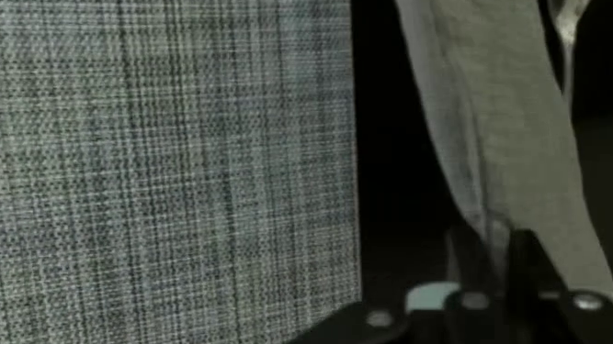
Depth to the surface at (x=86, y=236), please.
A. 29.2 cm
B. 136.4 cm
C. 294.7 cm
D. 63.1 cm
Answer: A
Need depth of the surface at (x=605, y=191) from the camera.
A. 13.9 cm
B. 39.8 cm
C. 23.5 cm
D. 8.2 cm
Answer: B
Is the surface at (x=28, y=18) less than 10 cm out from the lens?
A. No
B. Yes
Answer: A
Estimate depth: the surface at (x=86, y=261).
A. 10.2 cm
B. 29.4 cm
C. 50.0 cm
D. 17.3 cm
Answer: B
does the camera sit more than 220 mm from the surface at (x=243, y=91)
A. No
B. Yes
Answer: B
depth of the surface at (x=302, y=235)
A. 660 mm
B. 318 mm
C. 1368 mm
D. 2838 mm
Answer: B
